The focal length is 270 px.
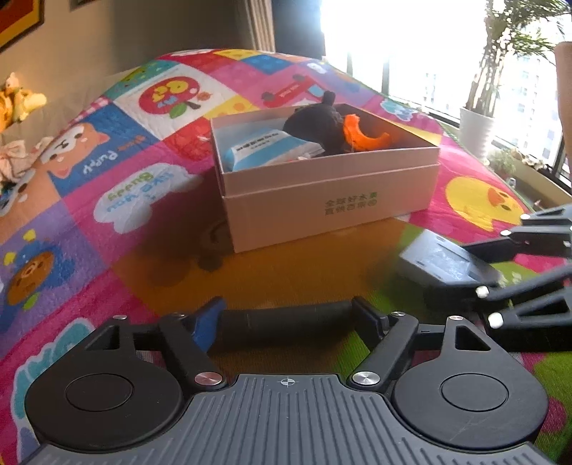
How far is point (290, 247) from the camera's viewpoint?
21.0cm

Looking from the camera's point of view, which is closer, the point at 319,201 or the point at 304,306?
the point at 304,306

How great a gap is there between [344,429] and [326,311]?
94mm

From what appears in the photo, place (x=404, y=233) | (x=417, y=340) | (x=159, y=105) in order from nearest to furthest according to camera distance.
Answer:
(x=417, y=340), (x=404, y=233), (x=159, y=105)

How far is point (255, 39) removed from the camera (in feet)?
2.712

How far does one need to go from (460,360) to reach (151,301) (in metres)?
0.186

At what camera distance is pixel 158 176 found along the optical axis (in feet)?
1.111

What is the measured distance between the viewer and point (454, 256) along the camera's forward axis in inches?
6.61

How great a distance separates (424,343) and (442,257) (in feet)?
0.342

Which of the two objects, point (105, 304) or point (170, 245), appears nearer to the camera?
point (105, 304)

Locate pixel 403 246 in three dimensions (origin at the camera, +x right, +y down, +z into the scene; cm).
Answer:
(9.7, 0.8, 20.6)

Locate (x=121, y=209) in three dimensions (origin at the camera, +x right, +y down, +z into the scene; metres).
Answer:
(-0.200, -0.033, 0.278)

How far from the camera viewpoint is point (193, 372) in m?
0.063

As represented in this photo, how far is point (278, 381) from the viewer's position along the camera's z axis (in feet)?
0.200

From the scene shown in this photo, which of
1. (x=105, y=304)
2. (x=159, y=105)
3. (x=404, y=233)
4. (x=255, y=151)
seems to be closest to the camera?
(x=105, y=304)

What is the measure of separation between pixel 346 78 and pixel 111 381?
715mm

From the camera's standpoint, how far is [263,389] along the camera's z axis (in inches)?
2.29

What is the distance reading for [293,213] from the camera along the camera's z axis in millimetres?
200

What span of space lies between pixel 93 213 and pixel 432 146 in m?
0.389

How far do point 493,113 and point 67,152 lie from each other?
6.868 ft

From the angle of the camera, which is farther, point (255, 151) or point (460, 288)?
point (255, 151)

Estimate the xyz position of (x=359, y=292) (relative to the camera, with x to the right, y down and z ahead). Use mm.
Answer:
(49, 37, 173)

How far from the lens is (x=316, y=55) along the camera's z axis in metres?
1.062
